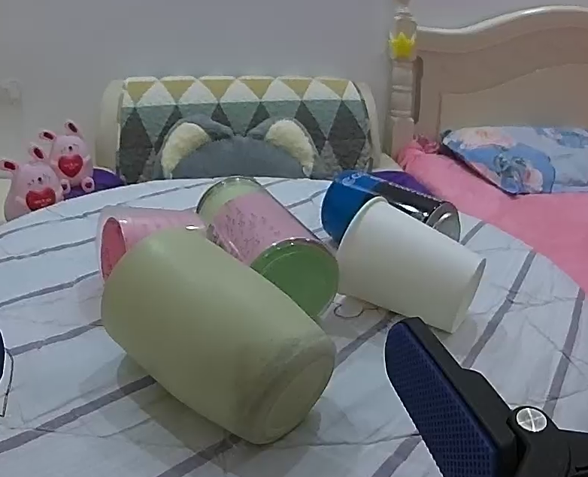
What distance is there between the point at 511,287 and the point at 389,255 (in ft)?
0.45

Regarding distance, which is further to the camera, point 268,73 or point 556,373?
point 268,73

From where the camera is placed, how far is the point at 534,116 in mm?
1417

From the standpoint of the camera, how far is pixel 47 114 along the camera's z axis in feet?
4.07

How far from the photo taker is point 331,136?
1.17m

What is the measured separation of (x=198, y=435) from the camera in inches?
7.99

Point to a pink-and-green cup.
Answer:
[274,246]

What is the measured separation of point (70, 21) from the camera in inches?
44.54

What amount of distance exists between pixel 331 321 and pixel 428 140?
119.5 cm

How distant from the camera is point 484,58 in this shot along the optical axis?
1.31 m

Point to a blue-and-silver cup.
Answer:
(386, 201)

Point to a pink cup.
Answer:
(127, 231)

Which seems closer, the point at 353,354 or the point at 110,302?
the point at 110,302

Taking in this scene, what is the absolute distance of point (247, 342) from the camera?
188 millimetres

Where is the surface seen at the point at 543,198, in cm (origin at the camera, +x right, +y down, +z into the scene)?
(61.3, -7.7, 100.9)

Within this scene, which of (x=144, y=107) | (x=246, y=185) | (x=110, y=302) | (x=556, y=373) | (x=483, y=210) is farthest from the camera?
(x=144, y=107)

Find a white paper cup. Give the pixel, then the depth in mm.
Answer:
(409,269), 283 mm

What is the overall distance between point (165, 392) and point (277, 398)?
0.07 meters

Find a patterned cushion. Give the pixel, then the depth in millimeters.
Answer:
[247,122], 1139 millimeters

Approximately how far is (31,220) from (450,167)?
1.08 m

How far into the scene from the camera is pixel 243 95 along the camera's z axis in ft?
3.85

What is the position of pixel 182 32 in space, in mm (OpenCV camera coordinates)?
(-302, -585, 1198)

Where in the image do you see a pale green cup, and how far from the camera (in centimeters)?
(213, 338), 19.1 centimeters
